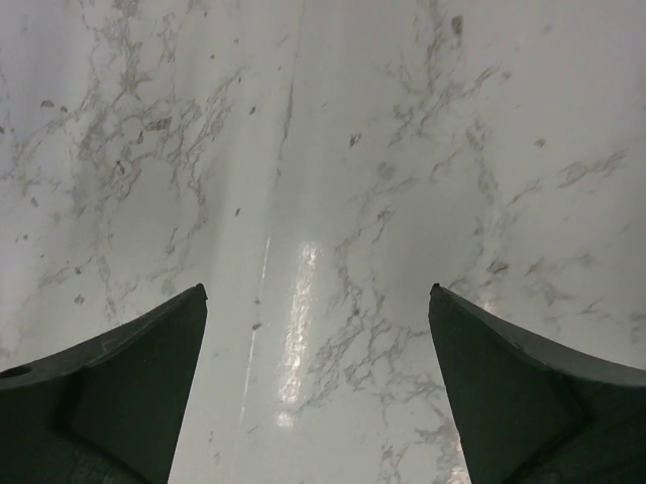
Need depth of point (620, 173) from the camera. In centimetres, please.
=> about 23.2 centimetres
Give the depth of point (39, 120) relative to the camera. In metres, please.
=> about 0.364 metres
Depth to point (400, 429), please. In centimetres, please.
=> about 26.3 centimetres
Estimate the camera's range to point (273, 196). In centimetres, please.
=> about 29.5 centimetres
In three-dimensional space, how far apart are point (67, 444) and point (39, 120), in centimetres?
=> about 39.6 centimetres
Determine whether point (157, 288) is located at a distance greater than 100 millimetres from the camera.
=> yep
